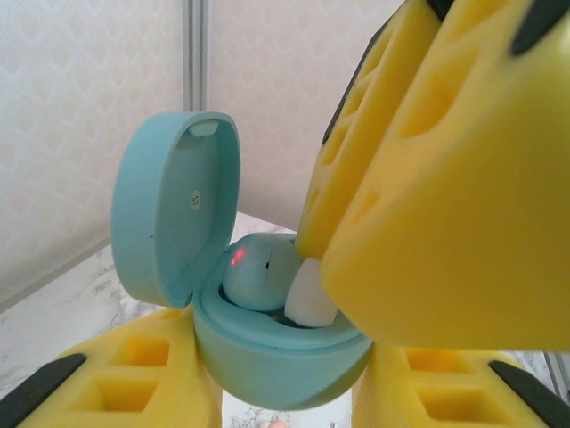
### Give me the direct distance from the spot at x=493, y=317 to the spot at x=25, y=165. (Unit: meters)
0.557 meters

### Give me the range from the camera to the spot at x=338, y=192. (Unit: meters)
0.072 meters

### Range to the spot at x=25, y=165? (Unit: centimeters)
45.5 centimeters

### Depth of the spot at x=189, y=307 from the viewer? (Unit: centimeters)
7.7 centimeters

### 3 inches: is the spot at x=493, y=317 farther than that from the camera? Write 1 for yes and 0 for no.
0

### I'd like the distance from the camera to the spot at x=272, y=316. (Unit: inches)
2.6 inches

